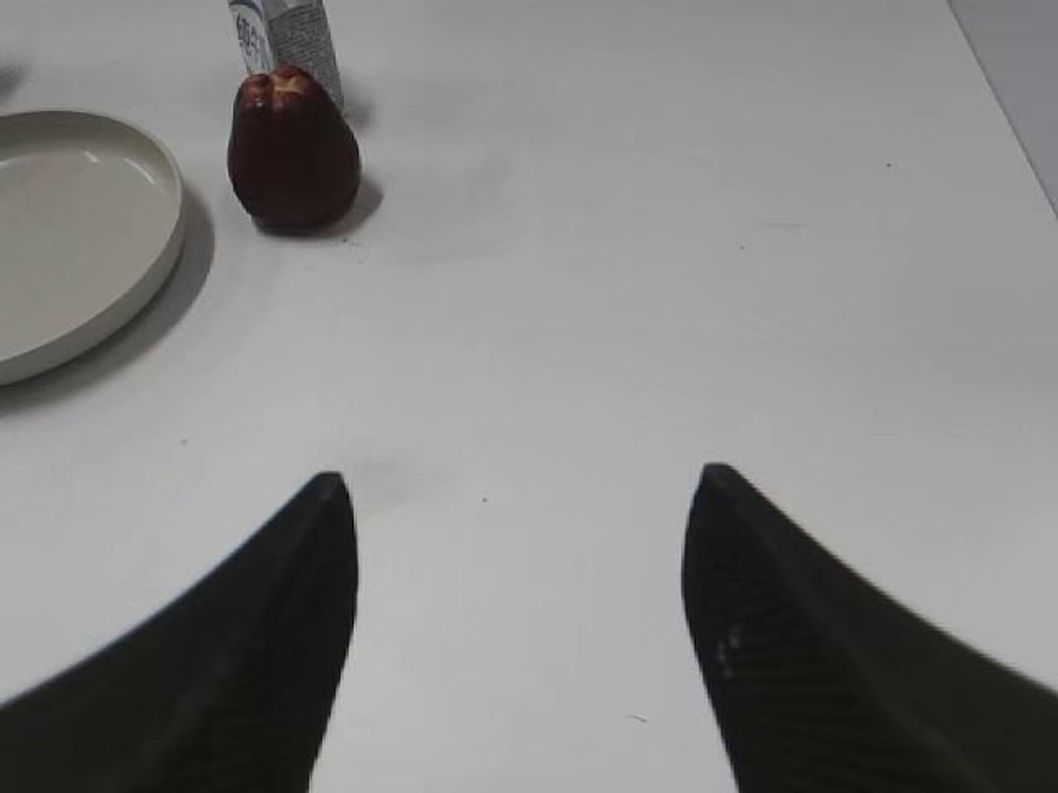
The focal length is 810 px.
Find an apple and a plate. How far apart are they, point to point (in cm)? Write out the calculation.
Apple: at (291, 147), depth ≈ 40.1 cm
Plate: at (90, 185), depth ≈ 46.1 cm
Offset across the image ≈ 13.1 cm
Depth offset = 46.1 - 40.1 = 6.0 cm
Total distance = √(offset across the image² + depth offset²) = √(13.1² + 6.0²) = 14.4 cm
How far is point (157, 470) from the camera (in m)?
0.36
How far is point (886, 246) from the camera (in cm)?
41.1
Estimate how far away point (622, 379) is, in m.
0.37
